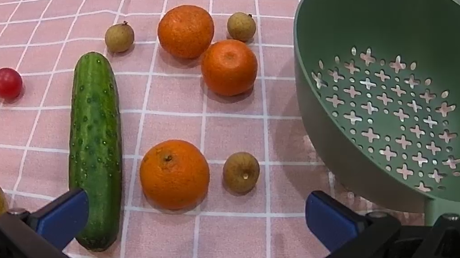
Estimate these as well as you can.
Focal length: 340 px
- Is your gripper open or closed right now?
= My gripper is open, with its two fingers spread wide apart.
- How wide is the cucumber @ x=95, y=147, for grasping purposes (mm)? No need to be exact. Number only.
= 35
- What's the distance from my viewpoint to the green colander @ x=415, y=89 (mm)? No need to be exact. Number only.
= 265
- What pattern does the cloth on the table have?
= The cloth is pink with a grid of white lines.
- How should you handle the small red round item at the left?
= I should grip it gently, since squeezing too hard could crush it or make it roll away.
